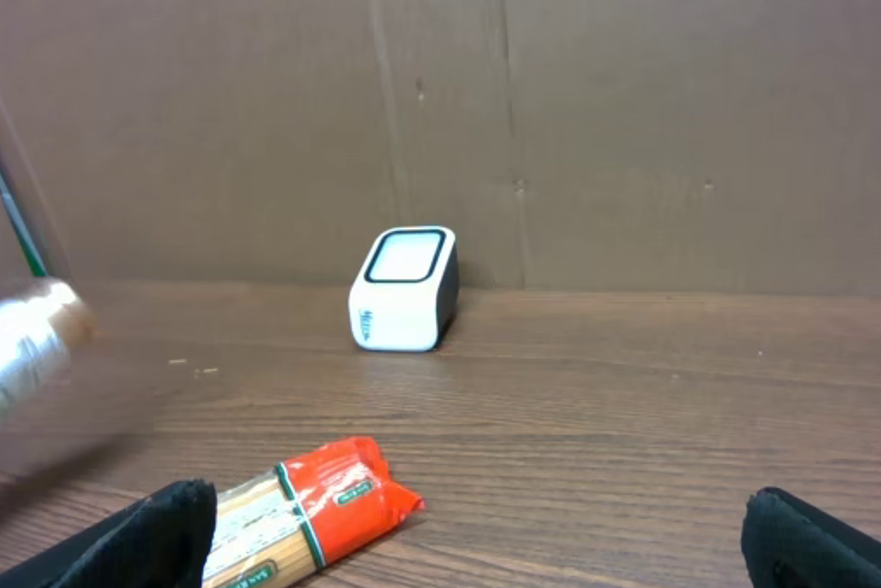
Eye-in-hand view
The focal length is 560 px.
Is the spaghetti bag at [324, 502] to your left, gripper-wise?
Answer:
yes
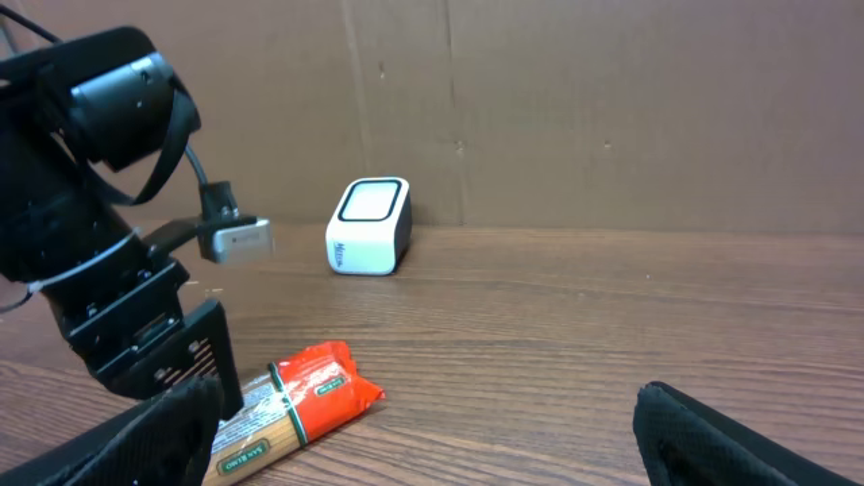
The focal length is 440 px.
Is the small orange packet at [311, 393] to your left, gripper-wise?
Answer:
yes
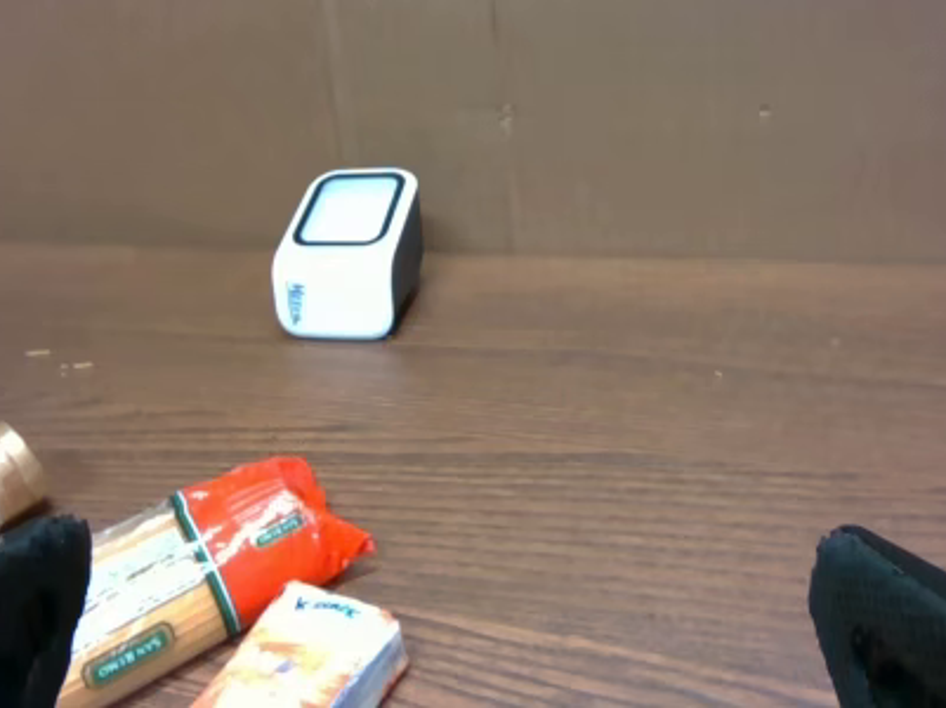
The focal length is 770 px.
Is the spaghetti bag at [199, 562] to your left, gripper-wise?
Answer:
yes
